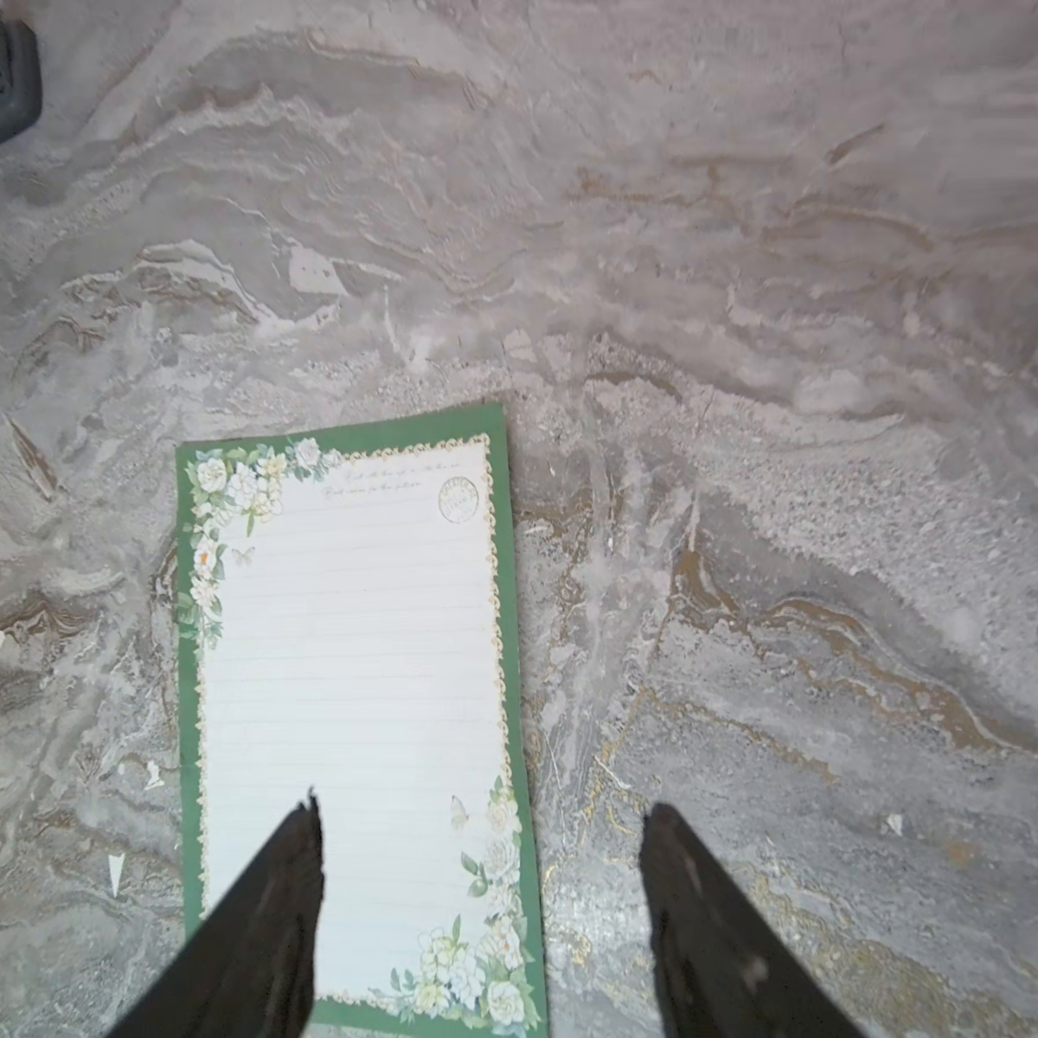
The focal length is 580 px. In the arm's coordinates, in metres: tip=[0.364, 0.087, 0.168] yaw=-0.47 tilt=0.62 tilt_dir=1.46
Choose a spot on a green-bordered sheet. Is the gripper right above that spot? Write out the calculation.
Green-bordered sheet: at (348, 621)
Going straight down, the gripper lands at: (577, 686)
Gap right in the picture ≈ -0.104 m
Gap up in the picture ≈ 0.023 m
Picture right, in the arm's axes = (cos(yaw), sin(yaw)) = (cos(-0.47), sin(-0.47)) = (0.892, -0.453)
Picture up, in the arm's axes = (-sin(yaw), cos(yaw)) = (0.453, 0.892)
Move = gap right × picture right + gap up × picture up = -0.104 × (0.892, -0.453) + 0.023 × (0.453, 0.892) = (-0.082, 0.068) m
Goal = tip + move = (0.364, 0.087) + (-0.082, 0.068) = (0.282, 0.155) m
Distance to move = √((-0.082)² + 0.068²) = 0.107 m
Lined up (within 0.02 m)? 0.107 ≥ 0.02, so no
